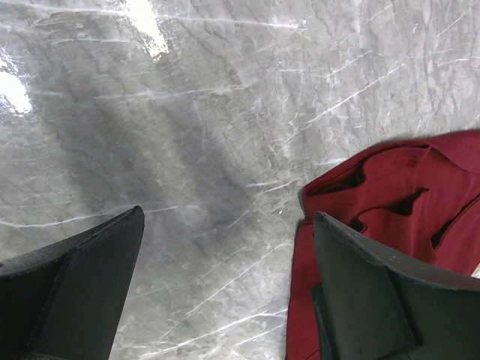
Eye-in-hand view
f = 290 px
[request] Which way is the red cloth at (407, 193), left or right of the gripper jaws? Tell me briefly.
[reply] Right, I think.
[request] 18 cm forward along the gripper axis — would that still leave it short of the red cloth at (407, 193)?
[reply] No.
